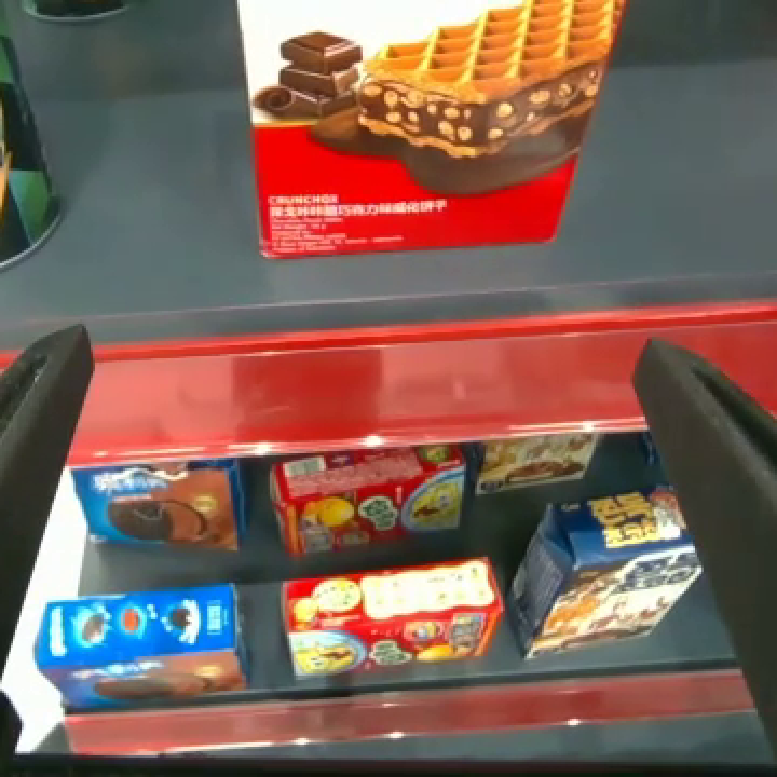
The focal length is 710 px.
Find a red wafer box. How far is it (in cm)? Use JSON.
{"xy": [419, 614], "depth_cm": 47.9}
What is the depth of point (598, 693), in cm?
52.7
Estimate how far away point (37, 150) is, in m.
0.233
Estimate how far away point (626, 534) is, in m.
0.433
